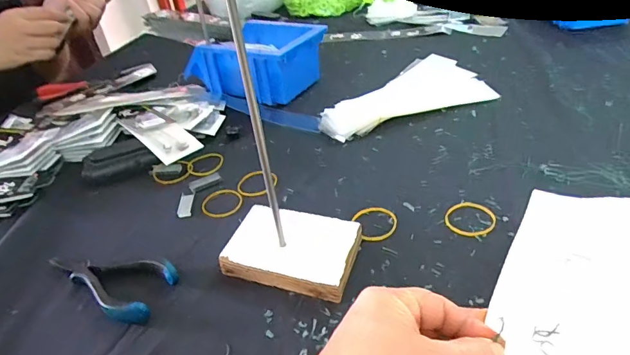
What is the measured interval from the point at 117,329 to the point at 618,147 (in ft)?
1.63

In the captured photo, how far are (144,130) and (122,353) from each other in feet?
0.90

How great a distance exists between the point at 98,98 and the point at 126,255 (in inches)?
10.60

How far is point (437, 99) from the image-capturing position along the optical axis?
0.54 meters

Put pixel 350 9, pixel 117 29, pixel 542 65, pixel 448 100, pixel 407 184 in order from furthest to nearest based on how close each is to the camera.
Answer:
pixel 117 29, pixel 350 9, pixel 542 65, pixel 448 100, pixel 407 184

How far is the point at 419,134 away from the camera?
0.49 m

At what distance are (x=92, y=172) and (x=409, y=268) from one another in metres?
0.35

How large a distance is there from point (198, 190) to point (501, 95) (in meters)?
0.40

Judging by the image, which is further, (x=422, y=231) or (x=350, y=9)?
(x=350, y=9)

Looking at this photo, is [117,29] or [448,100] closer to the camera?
[448,100]

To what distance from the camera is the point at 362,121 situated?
50.5 centimetres

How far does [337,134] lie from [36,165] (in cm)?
34.2

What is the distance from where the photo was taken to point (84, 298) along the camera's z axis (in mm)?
333

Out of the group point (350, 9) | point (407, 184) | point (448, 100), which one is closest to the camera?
point (407, 184)

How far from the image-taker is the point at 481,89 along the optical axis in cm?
54.9

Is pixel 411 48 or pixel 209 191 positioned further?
pixel 411 48

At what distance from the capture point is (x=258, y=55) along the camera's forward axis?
1.760 feet

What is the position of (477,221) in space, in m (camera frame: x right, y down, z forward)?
(0.141, 0.038, 0.365)

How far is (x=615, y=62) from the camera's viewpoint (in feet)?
1.91

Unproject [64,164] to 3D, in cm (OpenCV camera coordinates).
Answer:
(-29.8, -1.6, 49.9)

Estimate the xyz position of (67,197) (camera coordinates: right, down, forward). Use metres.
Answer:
(-0.262, 0.021, 0.444)

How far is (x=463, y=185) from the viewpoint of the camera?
0.41m

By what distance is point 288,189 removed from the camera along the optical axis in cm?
42.4
